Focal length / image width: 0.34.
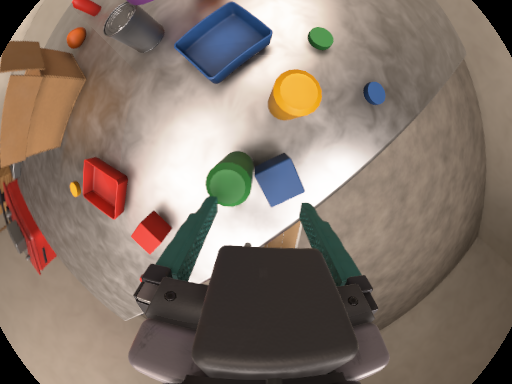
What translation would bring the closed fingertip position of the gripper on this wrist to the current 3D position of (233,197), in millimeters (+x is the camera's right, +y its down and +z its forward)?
(-26, -9, 6)

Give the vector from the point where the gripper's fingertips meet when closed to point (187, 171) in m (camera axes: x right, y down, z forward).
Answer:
(-0.112, -0.048, 0.094)

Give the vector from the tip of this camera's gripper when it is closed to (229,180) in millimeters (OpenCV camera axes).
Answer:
(-29, -26, 0)

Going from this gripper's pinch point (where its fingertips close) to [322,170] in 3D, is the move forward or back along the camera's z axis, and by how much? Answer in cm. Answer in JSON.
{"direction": "forward", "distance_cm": 9.1}

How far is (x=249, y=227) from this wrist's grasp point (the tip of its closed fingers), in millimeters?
137

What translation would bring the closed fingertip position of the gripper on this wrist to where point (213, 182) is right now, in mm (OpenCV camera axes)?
(-45, -24, 0)

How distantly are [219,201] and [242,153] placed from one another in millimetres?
91

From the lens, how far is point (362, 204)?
117.8 centimetres

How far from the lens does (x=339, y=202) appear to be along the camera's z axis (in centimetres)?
117.2

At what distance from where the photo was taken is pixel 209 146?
9.77 inches

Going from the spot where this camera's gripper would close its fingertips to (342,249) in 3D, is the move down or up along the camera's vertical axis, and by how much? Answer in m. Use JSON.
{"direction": "down", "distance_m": 0.021}

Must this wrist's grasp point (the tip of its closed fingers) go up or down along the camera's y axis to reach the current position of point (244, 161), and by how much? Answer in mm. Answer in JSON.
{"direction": "up", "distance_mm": 50}

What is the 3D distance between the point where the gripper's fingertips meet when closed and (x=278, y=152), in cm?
11.5

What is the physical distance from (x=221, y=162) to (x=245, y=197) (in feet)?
0.14

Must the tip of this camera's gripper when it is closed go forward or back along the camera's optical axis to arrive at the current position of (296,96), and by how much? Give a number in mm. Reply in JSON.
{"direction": "back", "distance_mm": 29}

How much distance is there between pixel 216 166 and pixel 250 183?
0.124 ft

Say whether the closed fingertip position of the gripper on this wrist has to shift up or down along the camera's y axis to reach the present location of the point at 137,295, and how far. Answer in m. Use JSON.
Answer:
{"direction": "down", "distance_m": 0.028}

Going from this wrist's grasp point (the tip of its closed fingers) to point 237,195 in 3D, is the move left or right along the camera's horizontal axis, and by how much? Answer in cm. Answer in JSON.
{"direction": "left", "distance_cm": 2.1}

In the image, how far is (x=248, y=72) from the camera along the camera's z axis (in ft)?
0.69

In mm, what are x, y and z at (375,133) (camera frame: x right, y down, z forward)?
(201, -99, 234)
